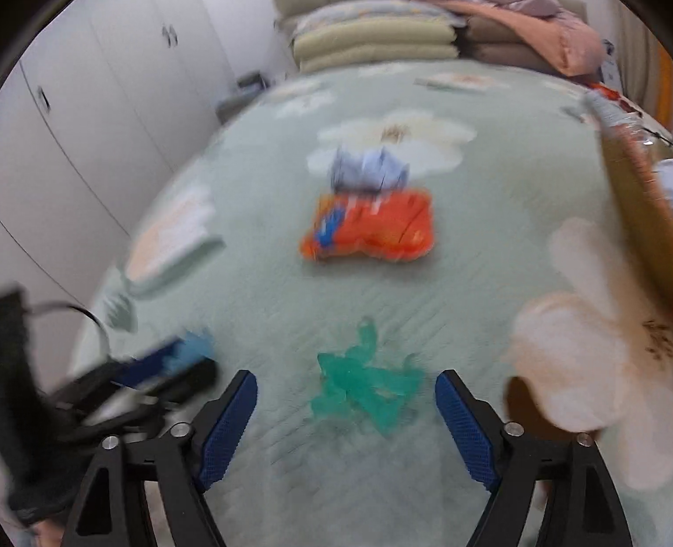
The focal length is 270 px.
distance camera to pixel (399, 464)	9.0 cm
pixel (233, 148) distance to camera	37.7 cm
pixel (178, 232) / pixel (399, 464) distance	28.7 cm
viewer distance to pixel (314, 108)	41.1 cm
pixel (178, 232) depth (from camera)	25.7 cm
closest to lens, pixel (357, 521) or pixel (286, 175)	pixel (357, 521)
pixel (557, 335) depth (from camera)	10.2 cm
